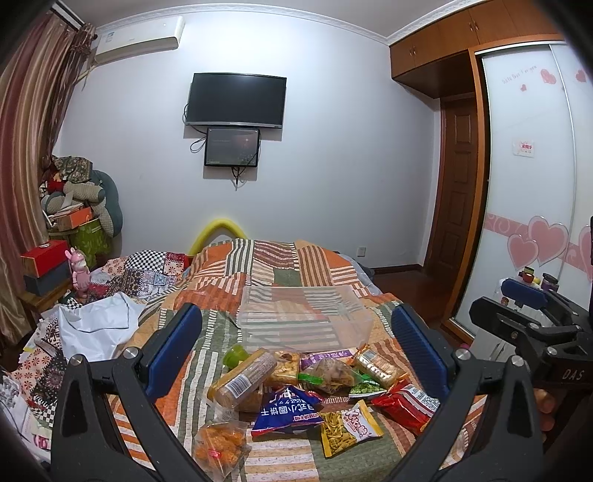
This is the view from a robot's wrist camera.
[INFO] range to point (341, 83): 63 inches.
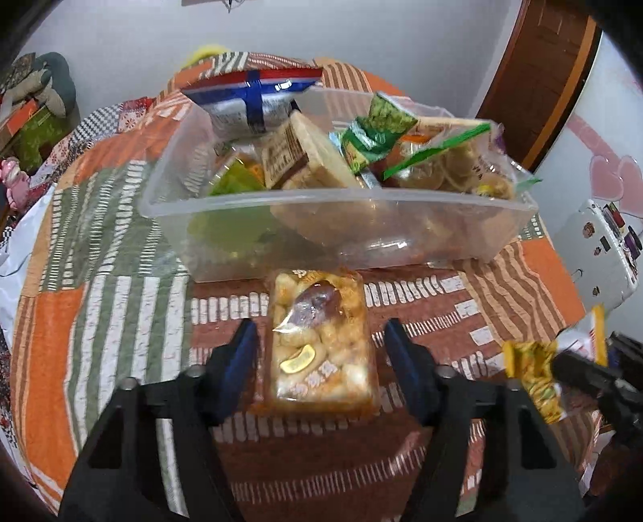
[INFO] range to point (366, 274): 7 inches.
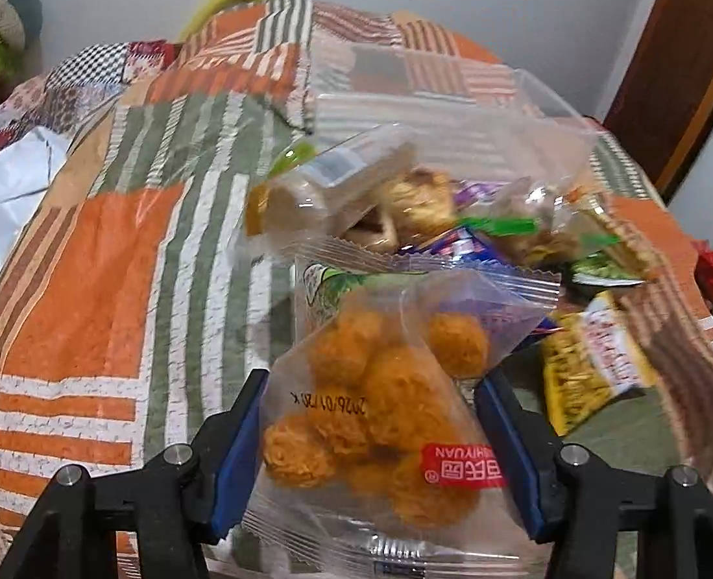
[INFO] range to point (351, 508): 4 inches.
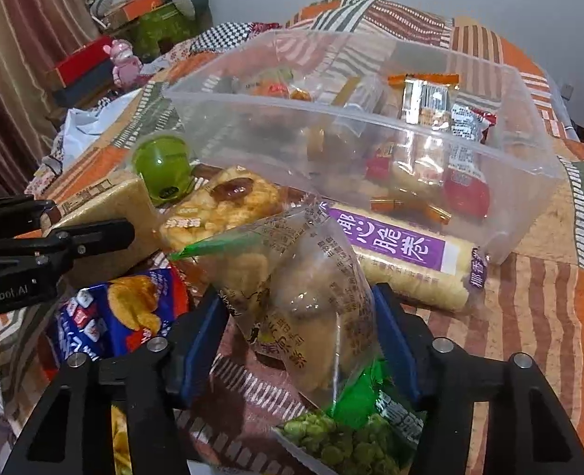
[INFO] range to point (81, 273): 6 inches.
